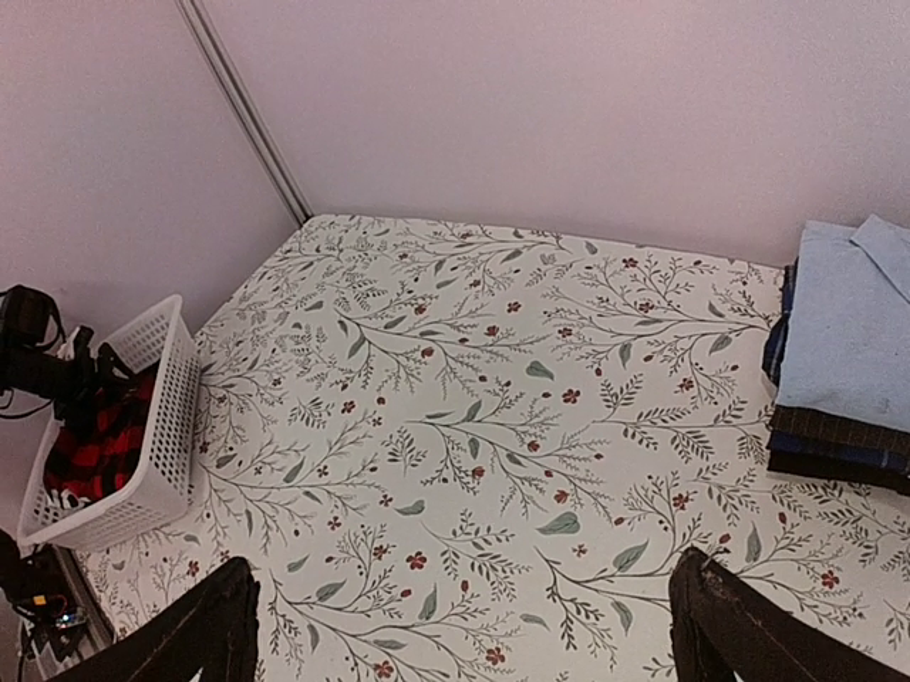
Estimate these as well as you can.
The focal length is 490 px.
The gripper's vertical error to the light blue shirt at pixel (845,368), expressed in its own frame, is 3.7cm down.
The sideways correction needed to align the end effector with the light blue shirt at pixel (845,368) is 25.5cm to the right.
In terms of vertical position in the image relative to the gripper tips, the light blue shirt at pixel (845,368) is further up.
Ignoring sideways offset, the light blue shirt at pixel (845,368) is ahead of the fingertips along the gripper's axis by 15.3cm.
